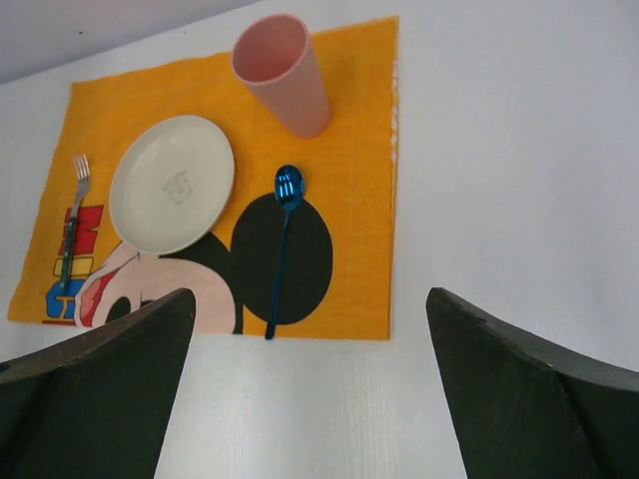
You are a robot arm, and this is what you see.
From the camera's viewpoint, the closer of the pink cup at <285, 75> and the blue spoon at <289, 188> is the pink cup.
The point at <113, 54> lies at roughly 27 inches from the camera.
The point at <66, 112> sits 27 inches from the camera.
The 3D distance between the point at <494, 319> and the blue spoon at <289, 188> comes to 15 inches.
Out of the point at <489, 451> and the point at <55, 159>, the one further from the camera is the point at <55, 159>.
